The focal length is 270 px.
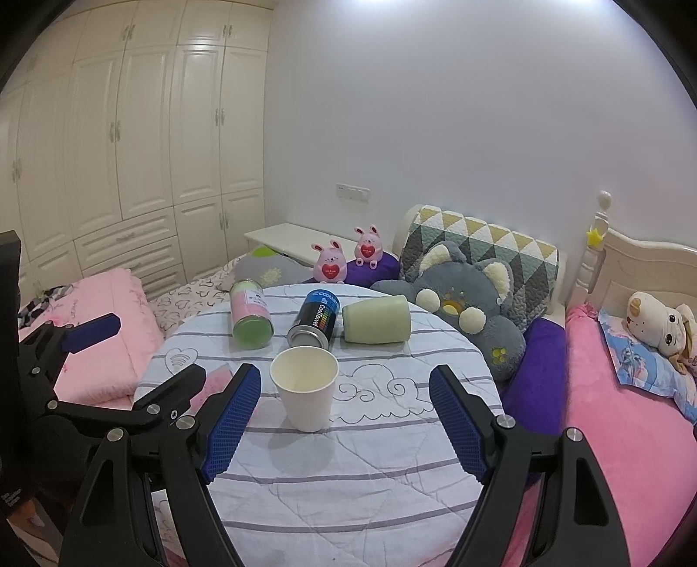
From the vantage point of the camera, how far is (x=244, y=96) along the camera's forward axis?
153.0 cm

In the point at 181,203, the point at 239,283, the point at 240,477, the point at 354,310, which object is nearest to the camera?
the point at 240,477

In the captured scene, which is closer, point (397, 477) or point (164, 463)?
point (164, 463)

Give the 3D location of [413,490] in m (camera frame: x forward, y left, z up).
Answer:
(0.223, -0.074, -0.202)

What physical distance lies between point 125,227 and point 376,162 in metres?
1.65

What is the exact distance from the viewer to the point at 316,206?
1737mm

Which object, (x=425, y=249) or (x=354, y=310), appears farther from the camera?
(x=425, y=249)

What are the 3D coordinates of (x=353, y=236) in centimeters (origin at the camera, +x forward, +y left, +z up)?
(162.5, -6.0, 38.2)

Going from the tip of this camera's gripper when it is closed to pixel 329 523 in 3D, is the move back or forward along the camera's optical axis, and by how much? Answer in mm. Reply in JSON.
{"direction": "forward", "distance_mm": 62}

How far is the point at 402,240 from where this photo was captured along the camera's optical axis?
1170 millimetres

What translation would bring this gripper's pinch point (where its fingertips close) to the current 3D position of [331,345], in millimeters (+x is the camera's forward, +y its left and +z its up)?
(305, 20, -41)

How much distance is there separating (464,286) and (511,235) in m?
0.35

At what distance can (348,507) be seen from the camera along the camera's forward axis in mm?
209

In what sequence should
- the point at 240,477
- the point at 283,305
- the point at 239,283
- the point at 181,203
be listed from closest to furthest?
the point at 240,477
the point at 239,283
the point at 283,305
the point at 181,203

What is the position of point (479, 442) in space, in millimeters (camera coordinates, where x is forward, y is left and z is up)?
(68, -43, -45)

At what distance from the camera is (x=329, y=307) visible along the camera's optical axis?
17.25 inches

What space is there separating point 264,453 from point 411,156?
133.3 cm

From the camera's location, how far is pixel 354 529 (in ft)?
0.61

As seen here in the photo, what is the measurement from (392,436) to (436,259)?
81.3 cm

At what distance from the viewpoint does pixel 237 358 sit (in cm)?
39.2

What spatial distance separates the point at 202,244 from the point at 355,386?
6.256 feet

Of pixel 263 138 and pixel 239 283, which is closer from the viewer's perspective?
pixel 239 283

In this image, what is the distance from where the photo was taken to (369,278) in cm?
100.6

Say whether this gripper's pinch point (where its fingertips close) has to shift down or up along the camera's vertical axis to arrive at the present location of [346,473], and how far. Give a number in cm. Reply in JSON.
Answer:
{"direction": "down", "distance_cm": 15.1}

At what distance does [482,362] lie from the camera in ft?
1.33

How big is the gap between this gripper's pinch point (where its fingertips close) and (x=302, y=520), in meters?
0.19

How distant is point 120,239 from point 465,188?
6.755 ft
